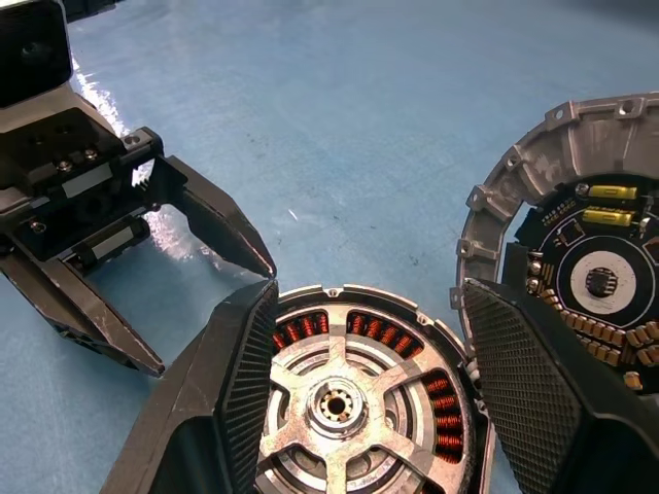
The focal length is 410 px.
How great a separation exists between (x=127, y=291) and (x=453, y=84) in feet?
0.911

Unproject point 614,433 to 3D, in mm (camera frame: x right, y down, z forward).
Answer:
(42, 27, 58)

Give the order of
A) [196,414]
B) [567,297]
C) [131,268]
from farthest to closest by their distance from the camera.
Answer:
[131,268] → [567,297] → [196,414]

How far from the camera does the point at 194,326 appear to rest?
0.605ft

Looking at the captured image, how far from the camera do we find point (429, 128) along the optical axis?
28.2cm

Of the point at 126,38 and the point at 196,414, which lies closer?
the point at 196,414

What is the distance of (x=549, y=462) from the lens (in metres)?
0.068

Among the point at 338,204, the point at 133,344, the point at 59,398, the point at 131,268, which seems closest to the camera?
the point at 133,344

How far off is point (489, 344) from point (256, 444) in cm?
5.6

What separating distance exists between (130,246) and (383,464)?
16.9 centimetres

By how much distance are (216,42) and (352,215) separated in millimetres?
271

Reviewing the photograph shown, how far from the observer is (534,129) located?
115 mm

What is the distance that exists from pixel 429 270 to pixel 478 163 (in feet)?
0.309

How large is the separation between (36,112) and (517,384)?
18.5 cm

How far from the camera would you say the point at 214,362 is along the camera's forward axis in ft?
0.227

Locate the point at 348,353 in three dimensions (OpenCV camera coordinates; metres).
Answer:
(0.009, 0.038, 0.143)

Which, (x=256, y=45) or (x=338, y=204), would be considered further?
(x=256, y=45)

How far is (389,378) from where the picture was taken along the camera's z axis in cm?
13.6

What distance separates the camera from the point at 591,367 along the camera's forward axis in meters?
0.067

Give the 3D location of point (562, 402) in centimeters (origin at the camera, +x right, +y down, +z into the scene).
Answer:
(3.9, 2.6, 6.5)

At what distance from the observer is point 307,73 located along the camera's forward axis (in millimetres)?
344

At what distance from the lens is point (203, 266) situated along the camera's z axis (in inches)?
8.18

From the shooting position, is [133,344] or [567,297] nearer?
[567,297]
